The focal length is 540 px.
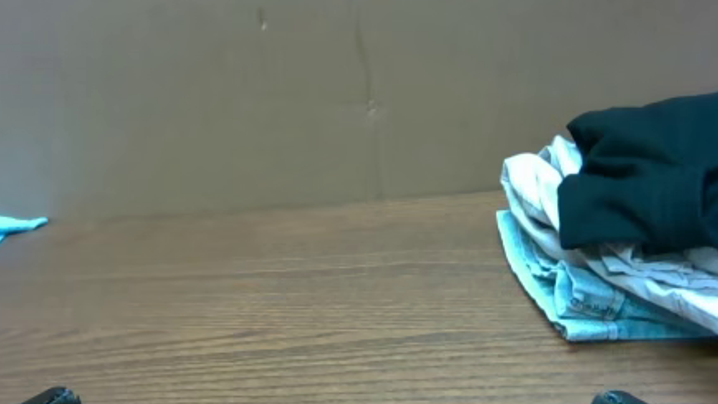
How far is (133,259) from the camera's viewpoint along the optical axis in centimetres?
61.1

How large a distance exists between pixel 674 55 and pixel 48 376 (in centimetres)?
62.8

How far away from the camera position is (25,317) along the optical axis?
1.717 ft

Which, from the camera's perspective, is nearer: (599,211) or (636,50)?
(599,211)

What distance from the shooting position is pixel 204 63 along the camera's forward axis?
23.79 inches

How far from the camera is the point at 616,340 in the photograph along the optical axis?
0.367 meters

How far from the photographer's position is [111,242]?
26.16 inches

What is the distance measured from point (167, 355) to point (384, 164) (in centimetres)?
31.9

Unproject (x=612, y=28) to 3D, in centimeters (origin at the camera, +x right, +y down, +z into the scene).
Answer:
(23.8, -16.2, 51.8)

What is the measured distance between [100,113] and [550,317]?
571mm

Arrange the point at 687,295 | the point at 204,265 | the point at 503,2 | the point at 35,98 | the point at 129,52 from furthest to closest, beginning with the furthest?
the point at 35,98 > the point at 129,52 > the point at 204,265 > the point at 503,2 > the point at 687,295

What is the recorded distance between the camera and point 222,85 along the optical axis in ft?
2.015

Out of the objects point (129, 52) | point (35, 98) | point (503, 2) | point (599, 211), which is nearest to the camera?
point (599, 211)

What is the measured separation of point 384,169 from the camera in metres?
0.630

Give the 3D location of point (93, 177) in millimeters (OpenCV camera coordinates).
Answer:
(-361, -33, 713)

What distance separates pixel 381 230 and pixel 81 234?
1.391 feet

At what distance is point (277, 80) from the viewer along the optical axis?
0.599 meters

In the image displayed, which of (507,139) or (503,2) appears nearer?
(503,2)

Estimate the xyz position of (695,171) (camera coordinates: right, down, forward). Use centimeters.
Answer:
(18.9, -1.7, 30.9)

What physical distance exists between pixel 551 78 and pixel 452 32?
0.110 metres

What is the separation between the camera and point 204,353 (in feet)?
1.396

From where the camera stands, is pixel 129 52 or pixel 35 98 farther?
pixel 35 98

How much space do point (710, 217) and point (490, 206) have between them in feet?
0.959
